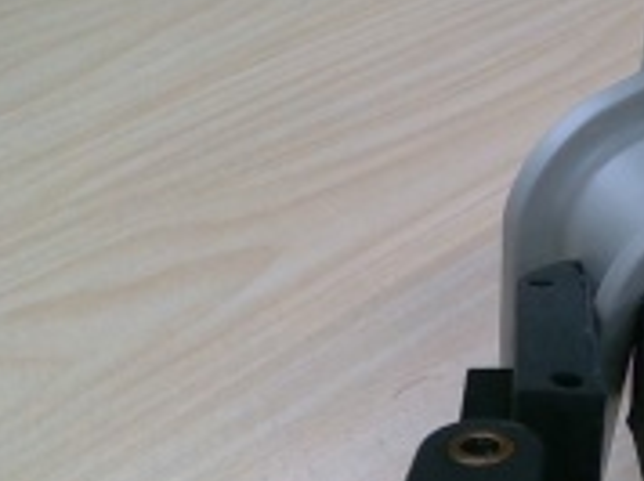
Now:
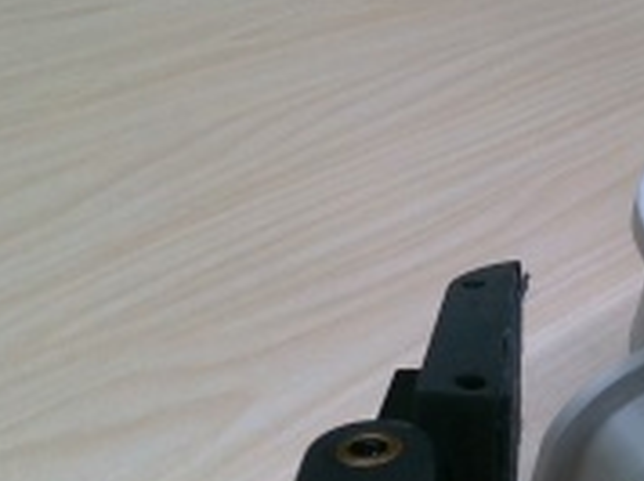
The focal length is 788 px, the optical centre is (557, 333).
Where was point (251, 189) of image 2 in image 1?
[285, 42]
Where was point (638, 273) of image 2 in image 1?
out of view
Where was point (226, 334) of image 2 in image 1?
[251, 188]
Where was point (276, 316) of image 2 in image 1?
[307, 168]
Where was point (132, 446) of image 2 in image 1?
[144, 304]
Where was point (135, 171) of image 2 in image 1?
[163, 30]
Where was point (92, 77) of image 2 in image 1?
out of view
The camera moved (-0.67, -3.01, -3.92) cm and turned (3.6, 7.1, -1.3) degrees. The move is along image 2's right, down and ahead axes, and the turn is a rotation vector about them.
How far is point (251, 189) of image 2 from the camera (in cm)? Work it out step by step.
In image 1: (285, 42)
Lens distortion: small
With the camera's turn undone = (285, 42) rotated by (-3.6, -7.1, 1.3) degrees = (184, 76)
Disparity in y = 76 - 189 = -113 px
Pixels from centre = 76 - 333 = -257 px
Depth = (focal length * move down - pixels from centre * move ahead) / disparity = (788 * (-3.01) - (-257) * (-3.92)) / (-113) = (-2371.88 - 1007.44) / (-113) = -3379.32 / (-113) = 29.9 cm
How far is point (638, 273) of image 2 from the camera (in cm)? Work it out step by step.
In image 1: out of view, so can't triangulate
Depth by eye: about 28.9 cm
